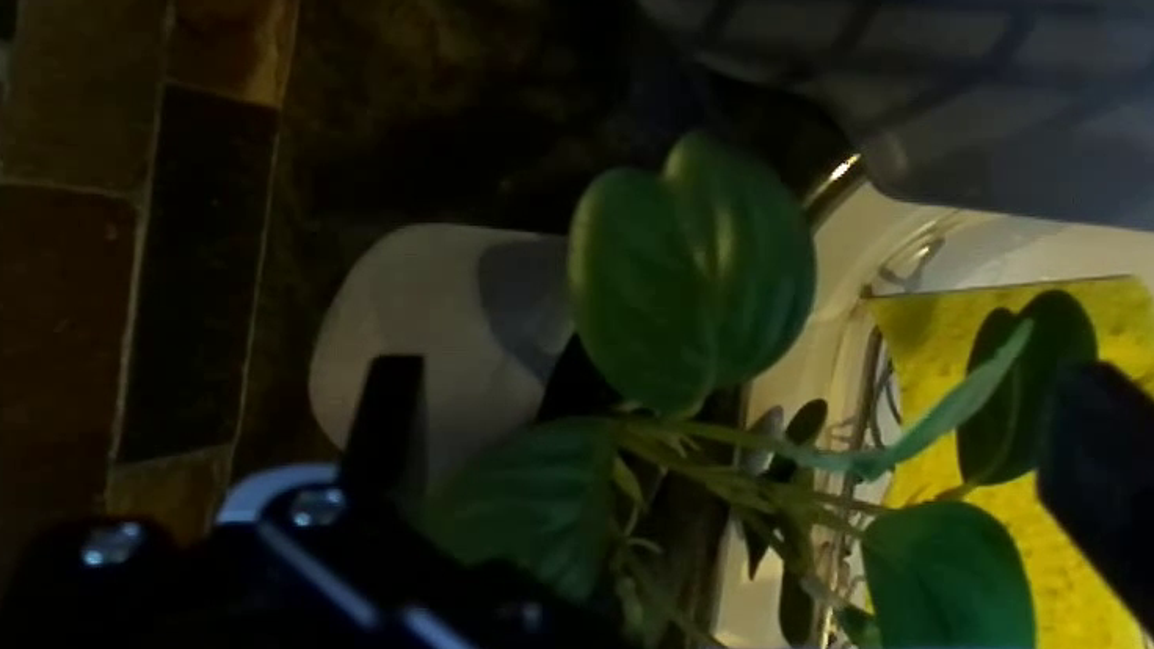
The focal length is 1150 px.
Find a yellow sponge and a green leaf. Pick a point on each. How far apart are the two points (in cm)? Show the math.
Yellow sponge: at (1087, 632), depth ≈ 30.4 cm
Green leaf: at (939, 557), depth ≈ 21.2 cm
Gap in the image plane ≈ 8.4 cm
Depth gap = 30.4 − 21.2 = 9.2 cm
Distance = √(gap in the image plane² + depth gap²) = √(8.4² + 9.2²) = 12.5 cm
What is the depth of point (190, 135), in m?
0.303
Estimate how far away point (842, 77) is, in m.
0.251
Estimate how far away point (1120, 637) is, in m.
0.301
